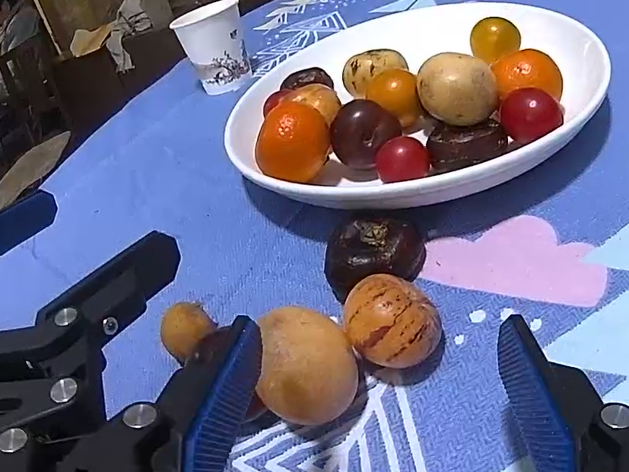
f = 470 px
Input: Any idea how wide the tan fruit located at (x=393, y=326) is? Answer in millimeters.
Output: Roughly 37 millimeters.
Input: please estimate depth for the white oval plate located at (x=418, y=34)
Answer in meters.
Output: It's about 0.388 meters away.
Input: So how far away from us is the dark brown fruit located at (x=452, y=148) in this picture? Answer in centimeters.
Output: I'd estimate 23.0 centimeters.
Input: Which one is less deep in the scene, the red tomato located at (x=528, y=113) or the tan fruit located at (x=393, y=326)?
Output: The tan fruit is the nearer one.
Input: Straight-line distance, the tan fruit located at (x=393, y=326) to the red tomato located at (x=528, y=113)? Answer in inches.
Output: About 4.9 inches apart.
